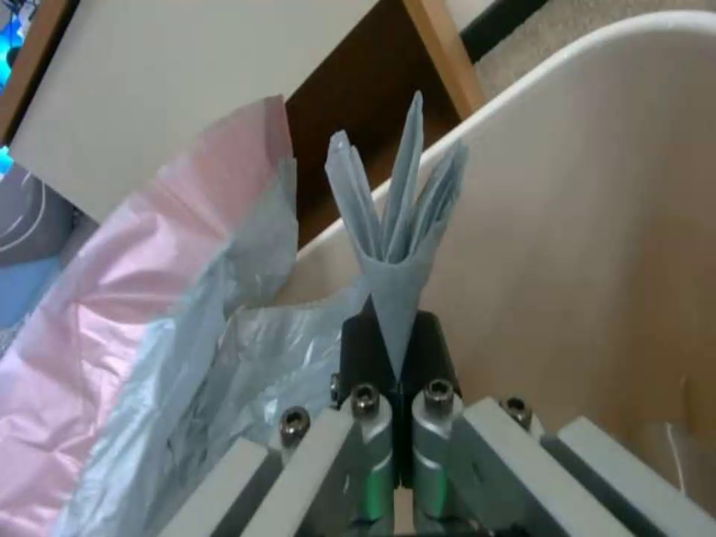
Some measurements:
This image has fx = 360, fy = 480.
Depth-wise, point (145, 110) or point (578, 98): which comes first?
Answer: Point (578, 98), I think.
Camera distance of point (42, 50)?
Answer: 311mm from the camera.
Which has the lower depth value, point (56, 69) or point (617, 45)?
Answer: Point (617, 45).
